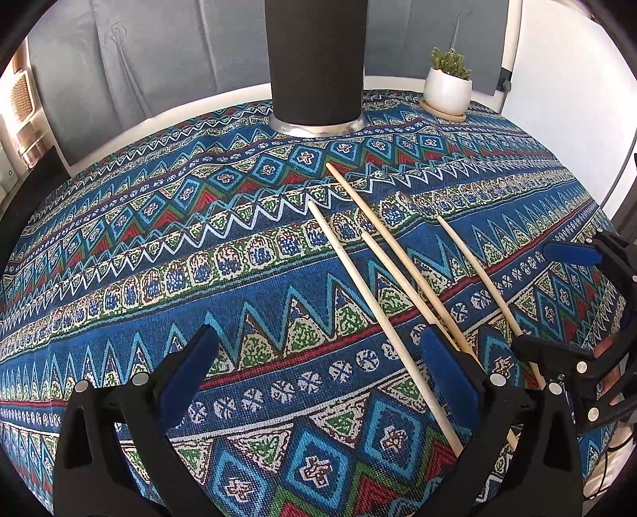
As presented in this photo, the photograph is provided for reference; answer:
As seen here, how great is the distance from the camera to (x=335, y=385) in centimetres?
10.2

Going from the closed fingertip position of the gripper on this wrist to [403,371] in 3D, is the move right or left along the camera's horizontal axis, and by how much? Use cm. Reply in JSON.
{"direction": "right", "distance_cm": 4.2}

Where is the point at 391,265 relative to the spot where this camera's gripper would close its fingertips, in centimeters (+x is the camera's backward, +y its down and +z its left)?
(-0.7, -3.2, -4.3)

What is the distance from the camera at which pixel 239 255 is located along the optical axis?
14.5 cm

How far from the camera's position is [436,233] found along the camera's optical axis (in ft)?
0.508

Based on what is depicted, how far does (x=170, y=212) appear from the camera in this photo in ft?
0.563

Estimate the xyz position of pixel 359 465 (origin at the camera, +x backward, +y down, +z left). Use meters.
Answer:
(-0.079, 0.091, -0.018)

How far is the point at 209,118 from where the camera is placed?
0.930 ft

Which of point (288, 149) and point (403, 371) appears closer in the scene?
point (403, 371)

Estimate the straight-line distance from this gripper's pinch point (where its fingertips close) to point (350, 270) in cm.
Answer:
3.5

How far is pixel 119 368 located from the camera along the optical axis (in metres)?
0.098

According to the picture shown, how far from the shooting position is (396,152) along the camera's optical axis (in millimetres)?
217

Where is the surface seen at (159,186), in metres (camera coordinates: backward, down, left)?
(-0.196, -0.071, 0.154)

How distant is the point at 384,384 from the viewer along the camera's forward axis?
0.333 ft

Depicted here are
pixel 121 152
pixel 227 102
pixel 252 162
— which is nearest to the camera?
pixel 252 162

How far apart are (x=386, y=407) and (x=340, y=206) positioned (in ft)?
0.423

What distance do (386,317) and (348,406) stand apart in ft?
0.162

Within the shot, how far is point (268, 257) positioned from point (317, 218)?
42mm

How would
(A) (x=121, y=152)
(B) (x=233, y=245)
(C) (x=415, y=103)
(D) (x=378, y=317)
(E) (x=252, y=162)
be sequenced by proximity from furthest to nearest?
1. (C) (x=415, y=103)
2. (A) (x=121, y=152)
3. (E) (x=252, y=162)
4. (B) (x=233, y=245)
5. (D) (x=378, y=317)

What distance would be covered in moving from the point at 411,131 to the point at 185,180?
257 millimetres

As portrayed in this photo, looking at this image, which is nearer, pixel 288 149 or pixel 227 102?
pixel 288 149

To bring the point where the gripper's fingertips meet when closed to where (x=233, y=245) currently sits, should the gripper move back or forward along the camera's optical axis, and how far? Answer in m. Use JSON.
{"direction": "forward", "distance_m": 0.019}

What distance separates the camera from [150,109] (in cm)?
32.2

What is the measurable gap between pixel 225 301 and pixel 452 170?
22.8cm

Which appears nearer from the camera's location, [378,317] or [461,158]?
[378,317]

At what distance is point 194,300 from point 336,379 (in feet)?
0.290

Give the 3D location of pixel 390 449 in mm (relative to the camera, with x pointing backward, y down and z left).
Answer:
(-82, 86, -33)
